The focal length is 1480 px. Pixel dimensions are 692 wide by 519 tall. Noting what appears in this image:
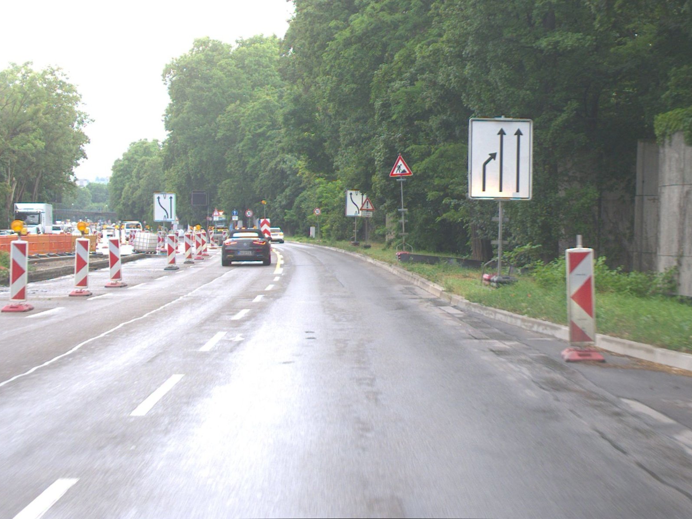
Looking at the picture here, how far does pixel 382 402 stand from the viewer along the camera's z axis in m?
12.7

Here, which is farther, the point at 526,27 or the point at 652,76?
the point at 652,76

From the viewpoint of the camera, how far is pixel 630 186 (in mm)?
42237

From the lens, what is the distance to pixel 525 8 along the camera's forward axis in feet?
121

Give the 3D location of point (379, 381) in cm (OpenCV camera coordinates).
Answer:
(33, 118, 1452)

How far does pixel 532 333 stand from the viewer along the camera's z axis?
21.1 m

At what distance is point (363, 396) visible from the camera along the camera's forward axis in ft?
42.9

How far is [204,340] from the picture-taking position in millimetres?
19443

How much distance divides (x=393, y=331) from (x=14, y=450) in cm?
1145

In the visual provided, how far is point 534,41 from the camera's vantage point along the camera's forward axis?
117 ft

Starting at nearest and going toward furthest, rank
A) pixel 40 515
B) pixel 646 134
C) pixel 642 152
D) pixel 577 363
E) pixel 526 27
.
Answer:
pixel 40 515 < pixel 577 363 < pixel 526 27 < pixel 642 152 < pixel 646 134

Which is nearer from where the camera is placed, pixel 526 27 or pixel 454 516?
pixel 454 516

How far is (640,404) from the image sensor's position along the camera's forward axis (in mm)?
12740

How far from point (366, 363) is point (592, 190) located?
71.5 ft

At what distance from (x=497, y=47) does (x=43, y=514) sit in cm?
3027

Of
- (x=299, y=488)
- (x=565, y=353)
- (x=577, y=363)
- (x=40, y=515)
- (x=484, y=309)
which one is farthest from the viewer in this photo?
(x=484, y=309)

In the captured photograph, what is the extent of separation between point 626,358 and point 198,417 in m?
6.77

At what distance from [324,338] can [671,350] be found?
5.14m

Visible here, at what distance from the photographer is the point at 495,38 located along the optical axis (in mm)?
37781

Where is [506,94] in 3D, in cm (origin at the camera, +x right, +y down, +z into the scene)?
(403, -410, 3717)

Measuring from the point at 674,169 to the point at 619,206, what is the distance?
38.3 feet

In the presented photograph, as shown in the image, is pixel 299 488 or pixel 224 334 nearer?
pixel 299 488

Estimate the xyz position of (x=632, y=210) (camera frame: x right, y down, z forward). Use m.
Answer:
(8.51, -1.43, 43.88)
